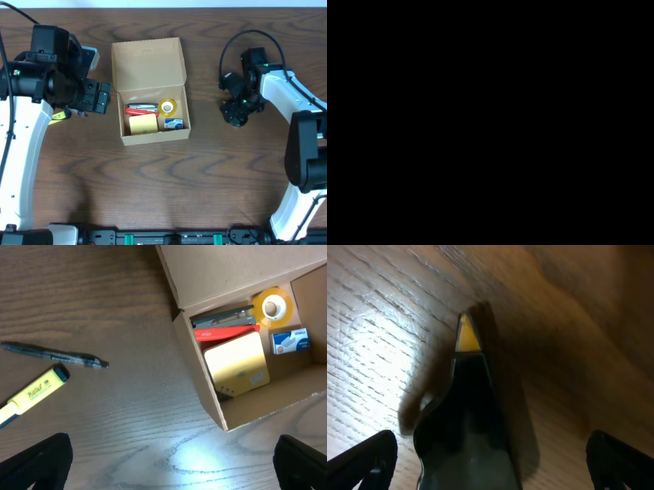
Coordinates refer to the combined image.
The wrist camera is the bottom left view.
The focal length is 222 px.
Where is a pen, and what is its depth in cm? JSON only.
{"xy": [54, 354], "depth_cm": 29.6}
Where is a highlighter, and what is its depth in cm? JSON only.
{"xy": [27, 396], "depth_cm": 29.1}
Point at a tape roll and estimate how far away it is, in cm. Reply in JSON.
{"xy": [274, 306], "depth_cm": 31.6}
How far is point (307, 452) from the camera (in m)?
0.075
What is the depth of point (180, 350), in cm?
32.0
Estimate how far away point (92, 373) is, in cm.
31.1
